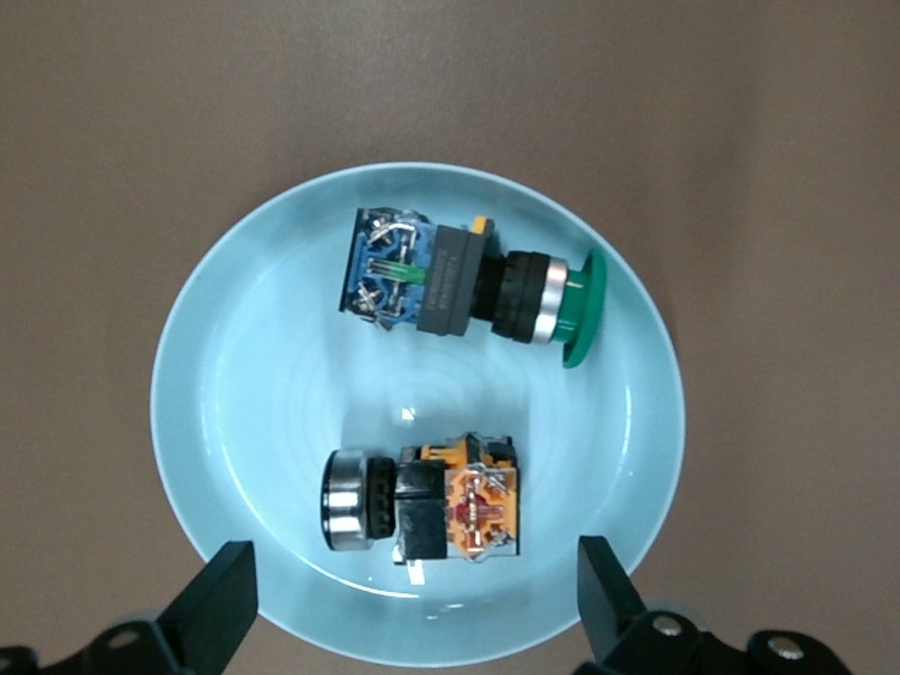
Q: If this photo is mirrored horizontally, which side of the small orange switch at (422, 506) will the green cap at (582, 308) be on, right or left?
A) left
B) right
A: A)
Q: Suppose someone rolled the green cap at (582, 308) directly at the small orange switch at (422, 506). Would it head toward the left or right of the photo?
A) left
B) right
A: A)
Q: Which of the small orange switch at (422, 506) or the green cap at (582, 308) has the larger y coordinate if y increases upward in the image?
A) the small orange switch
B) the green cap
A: B)
